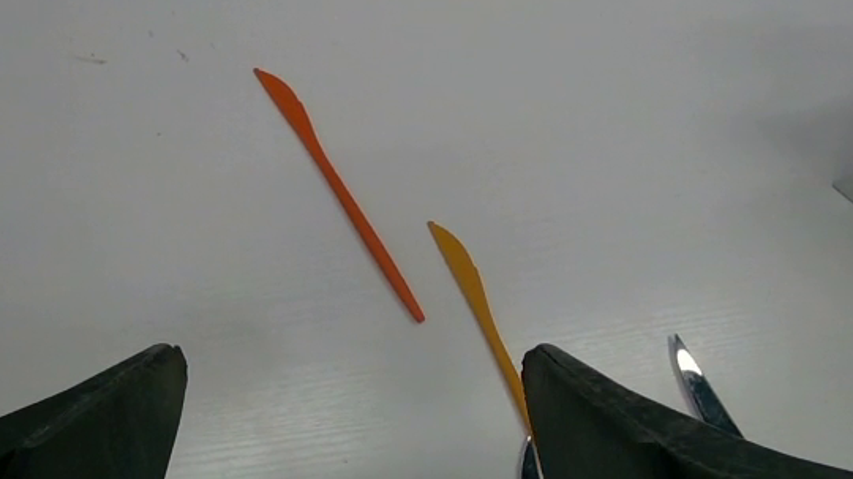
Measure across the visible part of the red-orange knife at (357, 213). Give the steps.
Actual size ≈ 18.1 cm
Edges: (267, 71), (424, 317)
Apparent size = √((424 − 267)² + (317 − 71)²) = 292 px
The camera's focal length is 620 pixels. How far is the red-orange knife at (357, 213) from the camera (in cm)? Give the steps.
Depth = focal length × actual size ÷ apparent size = 620 × 18.1 ÷ 292 = 38.4 cm
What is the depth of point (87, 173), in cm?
35.8
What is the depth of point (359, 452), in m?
0.325
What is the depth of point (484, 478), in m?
0.325
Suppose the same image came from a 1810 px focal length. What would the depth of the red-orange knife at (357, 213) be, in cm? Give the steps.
Depth = focal length × actual size ÷ apparent size = 1810 × 18.1 ÷ 292 = 112.2 cm
